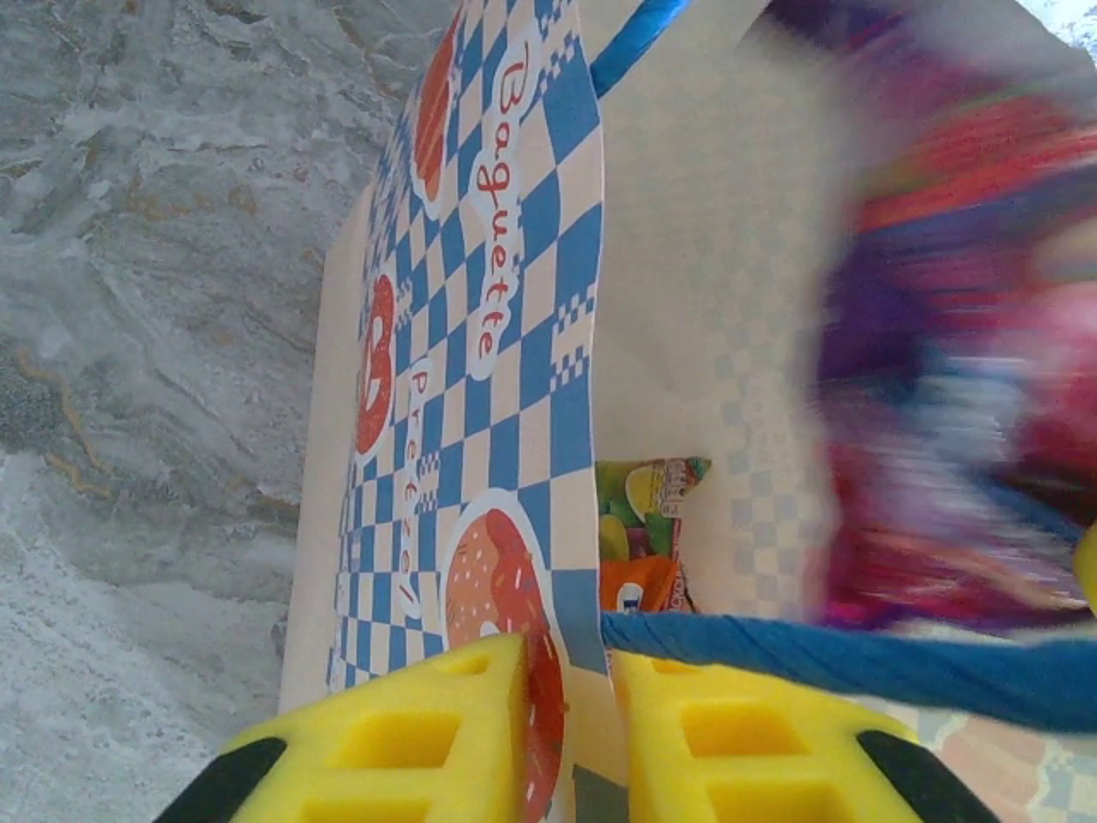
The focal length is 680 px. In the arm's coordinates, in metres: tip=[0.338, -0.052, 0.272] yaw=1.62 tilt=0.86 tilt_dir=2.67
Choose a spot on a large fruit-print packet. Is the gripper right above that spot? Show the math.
Large fruit-print packet: pixel (641, 492)
Spot straight below the gripper: (566, 665)
Error right in the picture ≈ 0.137 m
Error up in the picture ≈ 0.058 m
Picture right, in the arm's axes = (cos(yaw), sin(yaw)) = (cos(1.62), sin(1.62)) = (-0.049, 0.999)
Picture up, in the arm's axes = (-sin(yaw), cos(yaw)) = (-0.999, -0.049)
Move = error right × picture right + error up × picture up = 0.137 × (-0.049, 0.999) + 0.058 × (-0.999, -0.049) = (-0.065, 0.134) m
Goal = tip + move = (0.338, -0.052) + (-0.065, 0.134) = (0.273, 0.082) m
Distance to move = √((-0.065)² + 0.134²) = 0.149 m
Lined up (within 0.02 m)? 0.149 ≥ 0.02, so no
